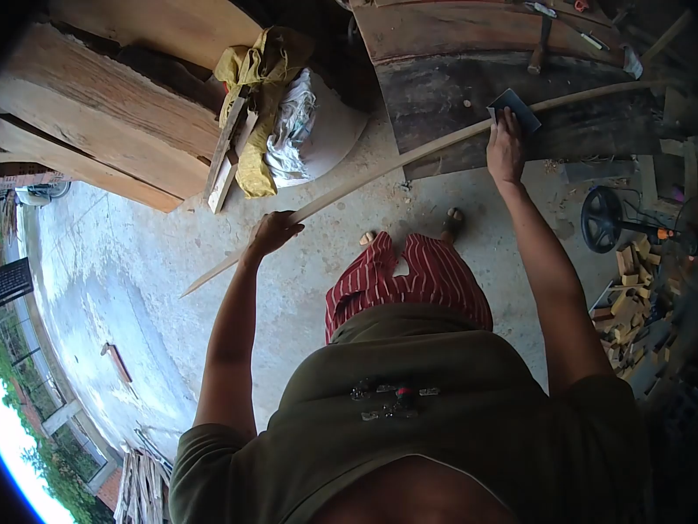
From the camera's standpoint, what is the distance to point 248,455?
0.157 m

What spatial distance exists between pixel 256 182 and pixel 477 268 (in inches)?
42.11

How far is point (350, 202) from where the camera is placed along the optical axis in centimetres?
126.2

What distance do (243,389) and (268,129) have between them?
0.771m

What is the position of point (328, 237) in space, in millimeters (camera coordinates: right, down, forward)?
(-102, -121, 1321)

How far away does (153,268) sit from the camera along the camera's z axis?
154.1cm

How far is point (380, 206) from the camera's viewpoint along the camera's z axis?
1.242m

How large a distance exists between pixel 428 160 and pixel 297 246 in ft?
3.121

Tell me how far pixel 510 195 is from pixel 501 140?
107mm

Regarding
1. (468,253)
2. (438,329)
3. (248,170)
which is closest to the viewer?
(438,329)

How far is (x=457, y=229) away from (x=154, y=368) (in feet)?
8.311

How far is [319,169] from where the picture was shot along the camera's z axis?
100.3 centimetres

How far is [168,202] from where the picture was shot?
1346 mm

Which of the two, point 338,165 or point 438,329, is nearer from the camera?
point 438,329

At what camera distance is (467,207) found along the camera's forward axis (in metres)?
1.163

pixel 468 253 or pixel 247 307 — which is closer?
pixel 247 307

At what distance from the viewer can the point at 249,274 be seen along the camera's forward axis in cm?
44.5

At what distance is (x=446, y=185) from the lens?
115.9 cm

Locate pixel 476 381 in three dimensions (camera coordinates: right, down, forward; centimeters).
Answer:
(9.1, 8.6, 16.3)

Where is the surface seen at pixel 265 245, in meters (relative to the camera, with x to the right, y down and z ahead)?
(-0.155, -0.030, 0.484)

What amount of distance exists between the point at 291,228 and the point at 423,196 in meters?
0.844

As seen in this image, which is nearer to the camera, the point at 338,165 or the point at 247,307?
the point at 247,307

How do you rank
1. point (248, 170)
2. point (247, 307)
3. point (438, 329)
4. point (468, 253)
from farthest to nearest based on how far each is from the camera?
1. point (468, 253)
2. point (248, 170)
3. point (247, 307)
4. point (438, 329)
